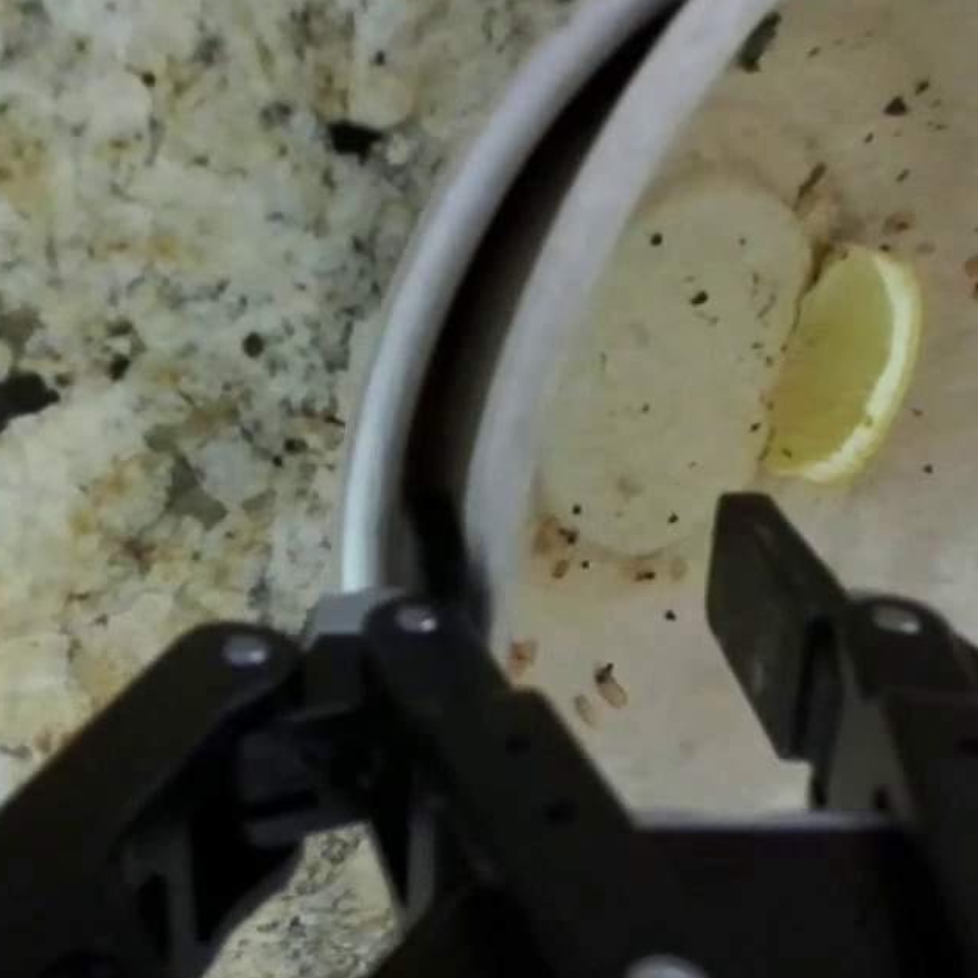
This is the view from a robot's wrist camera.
### Could you tell me whether the lemon wedge at pixel column 854, row 342 would fit into a gap 4.8 cm wide?
yes

### What length does the lemon wedge at pixel column 854, row 342 have? Use a full sentence.
The real-world length of the lemon wedge at pixel column 854, row 342 comes to approximately 5.3 cm.

